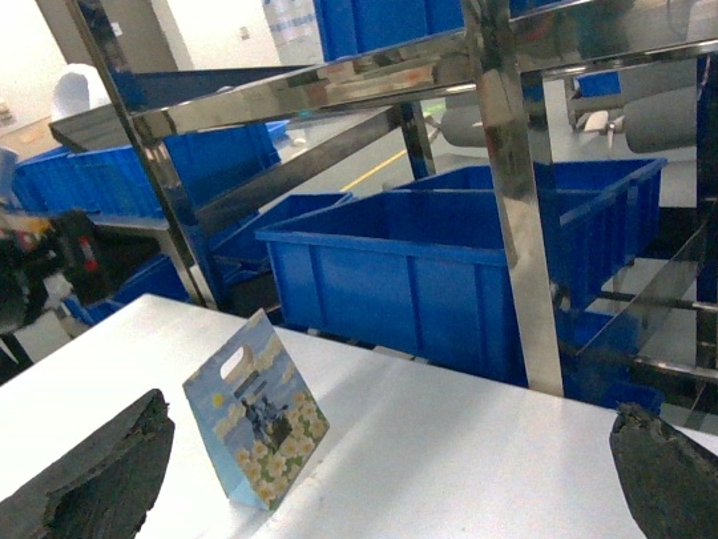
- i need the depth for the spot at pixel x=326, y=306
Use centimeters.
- About 84.5cm.
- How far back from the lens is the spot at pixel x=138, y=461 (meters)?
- Close to 0.083m.
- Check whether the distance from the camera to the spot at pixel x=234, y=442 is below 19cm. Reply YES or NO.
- NO
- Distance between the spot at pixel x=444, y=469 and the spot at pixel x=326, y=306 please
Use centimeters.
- Approximately 39.9cm.
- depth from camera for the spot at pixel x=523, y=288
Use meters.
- 0.497m, roughly.
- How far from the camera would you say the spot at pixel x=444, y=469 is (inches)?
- Around 19.3in.
